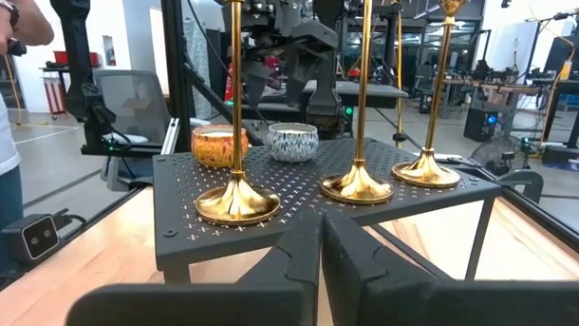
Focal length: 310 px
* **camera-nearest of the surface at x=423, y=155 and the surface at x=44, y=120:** the surface at x=423, y=155
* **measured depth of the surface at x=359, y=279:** 6.8 cm
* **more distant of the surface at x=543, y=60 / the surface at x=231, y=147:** the surface at x=543, y=60
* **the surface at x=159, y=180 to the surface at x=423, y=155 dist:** 26.9 cm
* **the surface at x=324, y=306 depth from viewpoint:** 32.9 cm
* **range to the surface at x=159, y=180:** 30.0 cm
